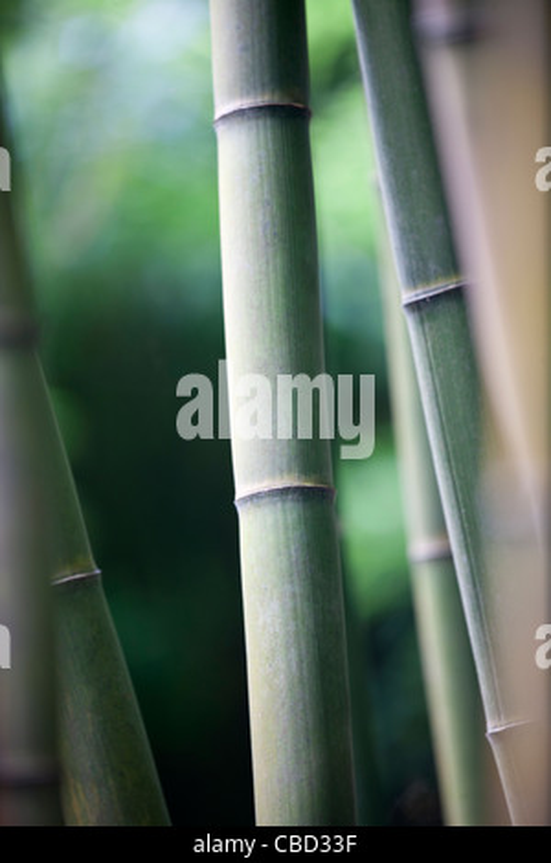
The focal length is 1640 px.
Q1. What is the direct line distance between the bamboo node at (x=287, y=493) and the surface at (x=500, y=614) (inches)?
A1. about 6.4in

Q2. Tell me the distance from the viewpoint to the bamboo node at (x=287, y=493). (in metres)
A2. about 1.036m

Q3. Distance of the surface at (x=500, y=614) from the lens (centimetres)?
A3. about 106.1cm

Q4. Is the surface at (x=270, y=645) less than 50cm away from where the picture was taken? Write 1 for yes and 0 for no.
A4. 0

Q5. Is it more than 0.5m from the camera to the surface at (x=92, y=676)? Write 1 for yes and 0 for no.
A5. 1

